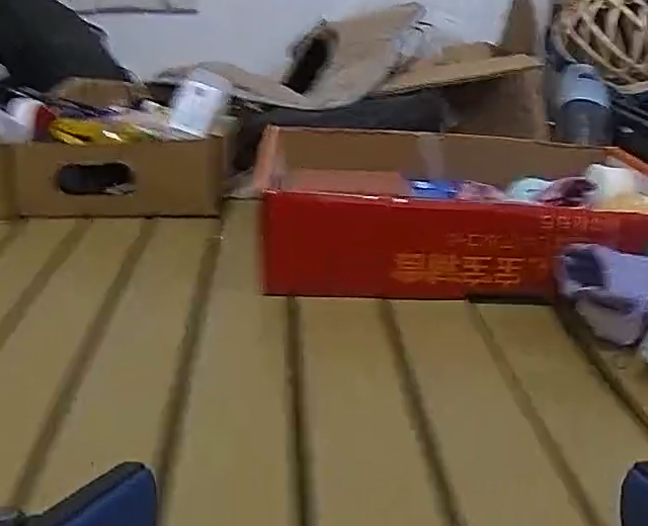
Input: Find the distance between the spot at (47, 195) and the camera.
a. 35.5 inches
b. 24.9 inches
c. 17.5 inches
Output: b. 24.9 inches
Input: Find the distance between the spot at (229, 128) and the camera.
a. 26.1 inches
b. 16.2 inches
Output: a. 26.1 inches
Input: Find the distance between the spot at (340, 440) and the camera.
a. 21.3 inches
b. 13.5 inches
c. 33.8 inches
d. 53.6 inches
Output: b. 13.5 inches
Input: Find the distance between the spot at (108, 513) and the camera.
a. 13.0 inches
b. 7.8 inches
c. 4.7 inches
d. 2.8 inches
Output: c. 4.7 inches
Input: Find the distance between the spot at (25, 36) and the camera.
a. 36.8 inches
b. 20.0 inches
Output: a. 36.8 inches
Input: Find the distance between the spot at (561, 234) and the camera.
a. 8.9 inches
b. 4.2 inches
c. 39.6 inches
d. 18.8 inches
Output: d. 18.8 inches
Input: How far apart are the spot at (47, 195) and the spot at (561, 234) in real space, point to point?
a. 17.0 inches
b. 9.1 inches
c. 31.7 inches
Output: a. 17.0 inches
